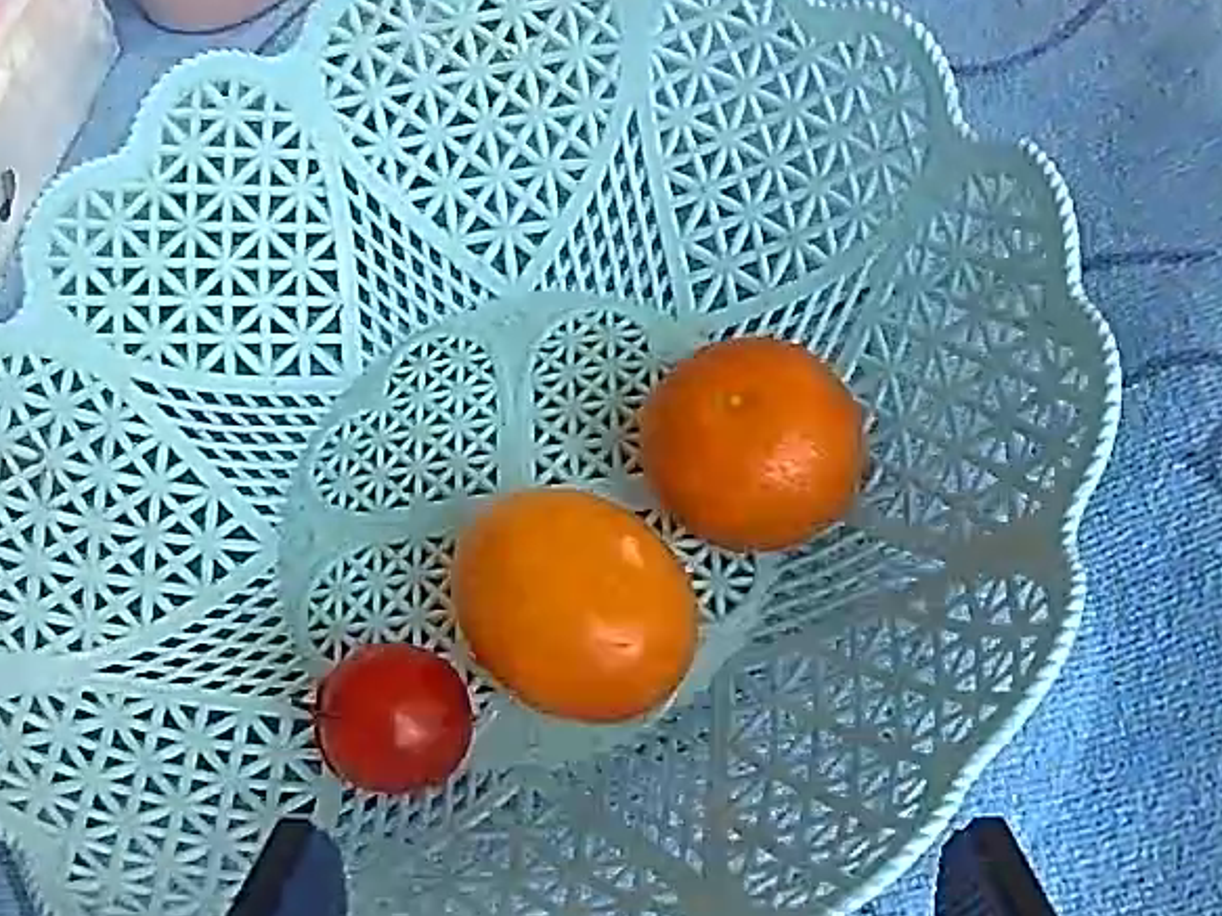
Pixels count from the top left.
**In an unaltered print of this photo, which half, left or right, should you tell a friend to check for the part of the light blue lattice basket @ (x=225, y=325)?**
Left.

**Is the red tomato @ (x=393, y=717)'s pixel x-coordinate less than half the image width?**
Yes.

